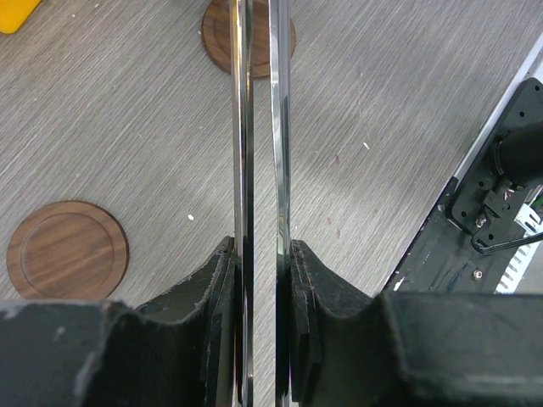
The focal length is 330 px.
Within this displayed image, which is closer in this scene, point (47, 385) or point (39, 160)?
point (47, 385)

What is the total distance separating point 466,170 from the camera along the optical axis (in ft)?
1.18

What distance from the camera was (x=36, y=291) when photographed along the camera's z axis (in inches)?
10.20

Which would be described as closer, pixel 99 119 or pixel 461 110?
pixel 99 119

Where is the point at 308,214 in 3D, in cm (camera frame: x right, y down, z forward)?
(3.4, 0.8, 31.7)

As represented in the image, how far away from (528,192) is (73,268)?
45.8 centimetres

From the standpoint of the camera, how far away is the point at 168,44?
0.994 feet

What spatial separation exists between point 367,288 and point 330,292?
0.852 ft

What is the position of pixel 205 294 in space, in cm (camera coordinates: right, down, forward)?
(-1.6, 2.2, 8.2)

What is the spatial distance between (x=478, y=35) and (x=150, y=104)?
36.9cm

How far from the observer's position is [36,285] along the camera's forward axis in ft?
0.85

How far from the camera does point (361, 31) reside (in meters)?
0.35

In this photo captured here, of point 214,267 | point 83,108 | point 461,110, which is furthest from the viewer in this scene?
point 461,110

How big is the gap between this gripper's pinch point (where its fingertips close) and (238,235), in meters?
0.04

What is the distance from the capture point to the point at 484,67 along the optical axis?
37.6 centimetres

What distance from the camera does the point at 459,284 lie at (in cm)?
34.2

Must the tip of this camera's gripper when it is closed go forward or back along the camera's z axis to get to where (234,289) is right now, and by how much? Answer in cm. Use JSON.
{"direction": "back", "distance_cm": 4.0}

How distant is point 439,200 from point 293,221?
161 mm

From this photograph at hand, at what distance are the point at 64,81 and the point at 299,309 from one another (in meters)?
0.30

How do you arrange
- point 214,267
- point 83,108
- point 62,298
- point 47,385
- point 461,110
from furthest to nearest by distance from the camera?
1. point 461,110
2. point 83,108
3. point 62,298
4. point 214,267
5. point 47,385

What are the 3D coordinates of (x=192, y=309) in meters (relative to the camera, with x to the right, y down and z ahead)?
(-0.017, 0.022, 0.071)

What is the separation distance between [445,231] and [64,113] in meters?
0.38

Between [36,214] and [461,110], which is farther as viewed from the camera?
[461,110]

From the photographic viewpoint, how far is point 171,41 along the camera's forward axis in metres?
0.30

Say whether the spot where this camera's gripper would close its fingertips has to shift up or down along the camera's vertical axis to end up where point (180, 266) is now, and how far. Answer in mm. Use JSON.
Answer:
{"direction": "down", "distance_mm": 35}

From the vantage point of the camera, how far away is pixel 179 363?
0.05 m

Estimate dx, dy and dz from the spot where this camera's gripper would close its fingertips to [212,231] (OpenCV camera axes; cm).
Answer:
(-5.0, 0.5, 14.8)
